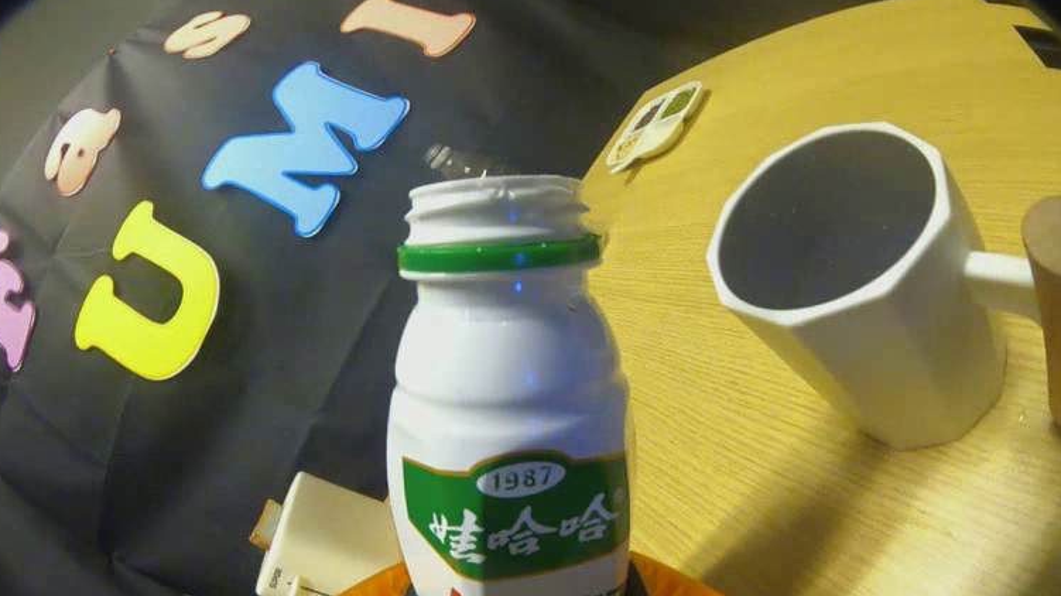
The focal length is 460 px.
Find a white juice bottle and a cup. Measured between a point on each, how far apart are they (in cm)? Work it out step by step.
White juice bottle: at (512, 447), depth ~ 8.0 cm
Cup: at (856, 273), depth ~ 14.5 cm
Difference across the image ~ 14.5 cm
Depth difference = 14.5 - 8.0 = 6.5 cm
Total distance = sqrt(difference across the image**2 + depth difference**2) = sqrt(14.5**2 + 6.5**2) = 15.9 cm
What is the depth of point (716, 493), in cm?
20.6
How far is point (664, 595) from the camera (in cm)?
10.7
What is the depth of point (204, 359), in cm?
64.1
